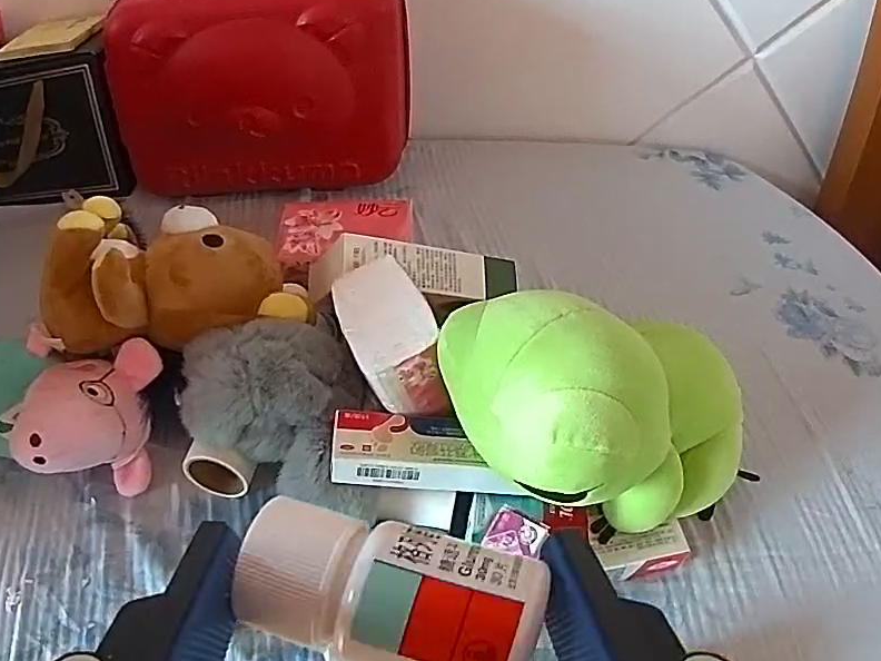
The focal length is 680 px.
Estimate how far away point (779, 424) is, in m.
0.48
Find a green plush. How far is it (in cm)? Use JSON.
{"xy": [574, 402], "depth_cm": 30.0}
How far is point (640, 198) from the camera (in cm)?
71.1
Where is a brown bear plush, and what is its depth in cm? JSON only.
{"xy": [204, 272], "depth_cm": 43.2}
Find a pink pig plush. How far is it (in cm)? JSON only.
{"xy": [80, 417], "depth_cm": 39.3}
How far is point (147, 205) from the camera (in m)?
0.70
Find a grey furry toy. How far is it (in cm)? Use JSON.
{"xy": [265, 387], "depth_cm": 40.2}
